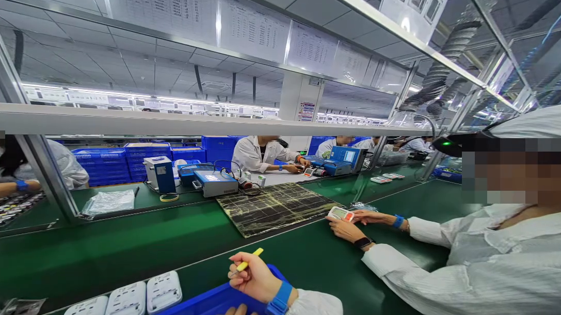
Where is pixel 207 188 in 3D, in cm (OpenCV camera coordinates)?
(-34.9, 19.4, 71.9)

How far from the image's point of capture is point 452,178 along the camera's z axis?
2.061 metres

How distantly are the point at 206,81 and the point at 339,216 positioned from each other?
5.965 meters

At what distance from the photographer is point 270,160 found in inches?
57.20

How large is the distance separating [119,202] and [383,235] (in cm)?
115.3

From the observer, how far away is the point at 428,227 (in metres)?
0.700

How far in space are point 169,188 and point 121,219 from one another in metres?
0.272

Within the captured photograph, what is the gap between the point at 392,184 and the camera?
5.171 ft

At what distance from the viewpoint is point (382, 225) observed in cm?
75.0

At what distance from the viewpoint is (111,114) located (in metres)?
0.224

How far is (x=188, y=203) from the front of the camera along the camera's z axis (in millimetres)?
720

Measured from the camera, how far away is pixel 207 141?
2694 millimetres

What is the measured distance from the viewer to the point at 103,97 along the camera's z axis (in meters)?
2.783

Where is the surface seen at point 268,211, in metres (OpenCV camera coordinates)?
(-0.053, 0.310, 0.696)

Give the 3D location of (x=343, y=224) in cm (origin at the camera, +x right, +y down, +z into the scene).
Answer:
(21.7, 31.7, 62.2)

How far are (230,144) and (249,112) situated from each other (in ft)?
6.357

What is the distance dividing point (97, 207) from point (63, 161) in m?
0.471
